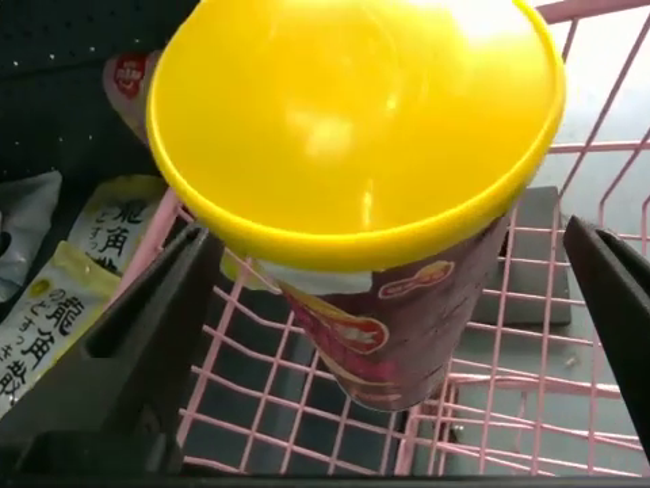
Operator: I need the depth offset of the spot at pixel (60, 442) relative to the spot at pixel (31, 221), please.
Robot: -52.8 cm
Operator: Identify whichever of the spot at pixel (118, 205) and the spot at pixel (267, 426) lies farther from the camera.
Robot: the spot at pixel (118, 205)
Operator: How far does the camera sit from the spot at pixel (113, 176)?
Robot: 58.5 cm
